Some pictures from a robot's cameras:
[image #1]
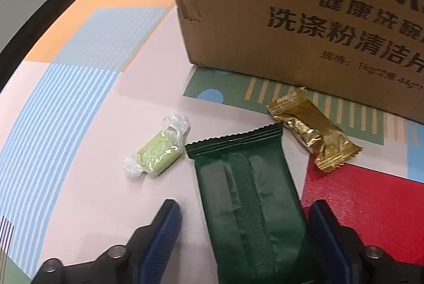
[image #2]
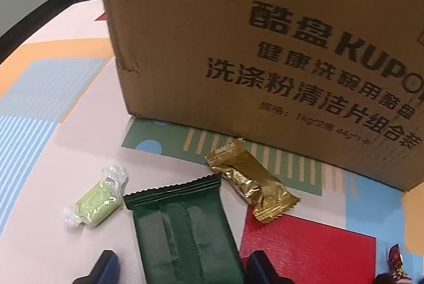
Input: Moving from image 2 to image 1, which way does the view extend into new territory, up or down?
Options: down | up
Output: down
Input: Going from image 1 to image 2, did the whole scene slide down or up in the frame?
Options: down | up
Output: down
